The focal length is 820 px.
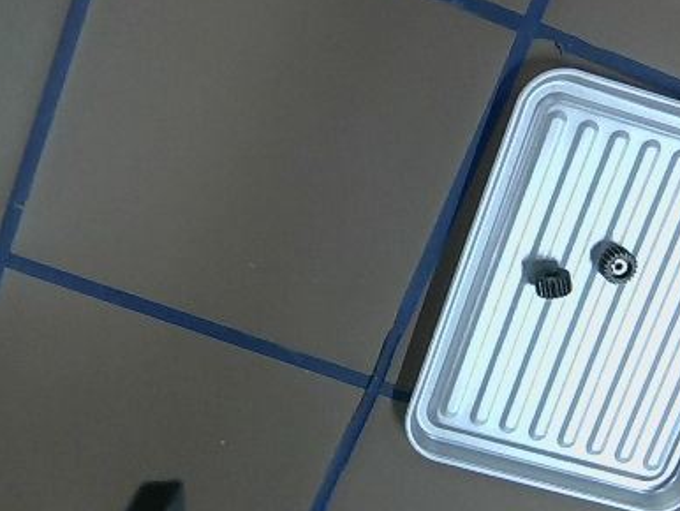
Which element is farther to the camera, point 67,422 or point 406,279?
point 67,422

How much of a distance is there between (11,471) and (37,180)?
0.646ft

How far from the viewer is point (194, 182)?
48.7cm

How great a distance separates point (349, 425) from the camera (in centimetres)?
53.6

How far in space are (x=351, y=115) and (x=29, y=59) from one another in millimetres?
186

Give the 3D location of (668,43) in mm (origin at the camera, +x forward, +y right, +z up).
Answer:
(460, 189, 122)

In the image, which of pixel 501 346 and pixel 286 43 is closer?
pixel 286 43

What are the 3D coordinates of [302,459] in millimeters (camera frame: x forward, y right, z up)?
(544, -24, -132)

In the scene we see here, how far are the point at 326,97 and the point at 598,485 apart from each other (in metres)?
0.311

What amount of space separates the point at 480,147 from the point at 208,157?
160mm

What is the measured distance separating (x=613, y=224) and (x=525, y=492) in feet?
0.624

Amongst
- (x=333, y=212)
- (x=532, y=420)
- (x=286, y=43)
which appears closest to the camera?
(x=286, y=43)

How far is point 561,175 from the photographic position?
48.2cm

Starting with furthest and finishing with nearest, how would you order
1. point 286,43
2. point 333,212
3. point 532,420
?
point 532,420, point 333,212, point 286,43

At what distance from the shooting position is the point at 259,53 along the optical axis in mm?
463

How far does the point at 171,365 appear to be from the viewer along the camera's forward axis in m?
0.524

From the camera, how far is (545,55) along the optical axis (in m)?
0.462

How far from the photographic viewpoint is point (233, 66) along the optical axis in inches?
18.33

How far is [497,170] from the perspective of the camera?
0.476 m

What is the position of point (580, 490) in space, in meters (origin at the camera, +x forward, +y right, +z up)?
(0.542, 0.157, -0.154)

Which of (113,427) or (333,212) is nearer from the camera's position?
(333,212)

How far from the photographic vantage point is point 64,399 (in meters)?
0.532

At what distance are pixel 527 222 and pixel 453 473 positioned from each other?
176 millimetres
